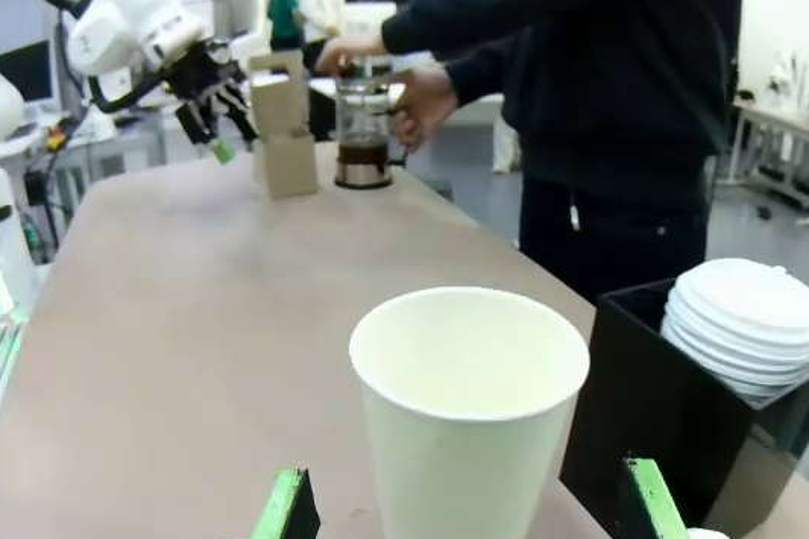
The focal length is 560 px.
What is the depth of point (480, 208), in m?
3.45
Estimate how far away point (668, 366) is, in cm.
25.6
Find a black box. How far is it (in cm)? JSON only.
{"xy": [726, 448], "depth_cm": 23.0}
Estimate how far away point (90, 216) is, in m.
0.80
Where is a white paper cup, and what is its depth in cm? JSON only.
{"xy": [472, 372], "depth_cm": 25.6}
